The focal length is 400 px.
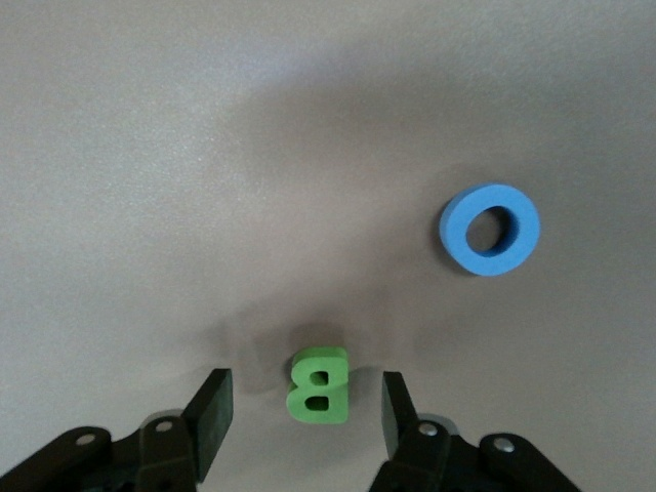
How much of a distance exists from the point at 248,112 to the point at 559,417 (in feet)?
0.582

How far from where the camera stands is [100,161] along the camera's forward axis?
0.141m

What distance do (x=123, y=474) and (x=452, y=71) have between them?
15.4cm

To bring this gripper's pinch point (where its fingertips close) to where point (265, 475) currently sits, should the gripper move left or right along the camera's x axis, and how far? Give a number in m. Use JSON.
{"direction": "left", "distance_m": 0.019}

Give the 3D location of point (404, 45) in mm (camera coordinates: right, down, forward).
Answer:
(24, -67, 129)

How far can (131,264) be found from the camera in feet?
0.498

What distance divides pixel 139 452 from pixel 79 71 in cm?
12.3

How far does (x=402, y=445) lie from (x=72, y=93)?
15.3cm

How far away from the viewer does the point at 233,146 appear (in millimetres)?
139

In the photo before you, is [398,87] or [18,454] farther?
[18,454]

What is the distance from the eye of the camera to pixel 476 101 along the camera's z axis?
0.440 feet

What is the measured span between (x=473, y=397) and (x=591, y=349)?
0.052m

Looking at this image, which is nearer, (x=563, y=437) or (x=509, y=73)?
(x=509, y=73)

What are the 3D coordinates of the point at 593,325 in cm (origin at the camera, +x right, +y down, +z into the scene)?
(10.5, 3.0, 15.7)

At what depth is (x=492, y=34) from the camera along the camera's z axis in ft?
0.421

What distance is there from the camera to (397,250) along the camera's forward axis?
14.9 cm

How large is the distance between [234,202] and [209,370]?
72 millimetres

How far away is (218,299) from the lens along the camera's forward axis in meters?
0.156

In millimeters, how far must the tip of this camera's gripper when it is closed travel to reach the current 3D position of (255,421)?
27

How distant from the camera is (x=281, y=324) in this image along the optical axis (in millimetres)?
158

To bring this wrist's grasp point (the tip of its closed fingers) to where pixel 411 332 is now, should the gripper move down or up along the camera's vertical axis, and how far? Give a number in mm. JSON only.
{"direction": "up", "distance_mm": 29}

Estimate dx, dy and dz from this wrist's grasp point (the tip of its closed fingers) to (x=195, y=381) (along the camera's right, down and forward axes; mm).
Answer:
(-47, -7, 2)

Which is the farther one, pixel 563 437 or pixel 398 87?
pixel 563 437

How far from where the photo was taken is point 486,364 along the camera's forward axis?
0.163m

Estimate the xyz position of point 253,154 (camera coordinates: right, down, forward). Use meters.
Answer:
(-0.027, -0.034, 0.140)
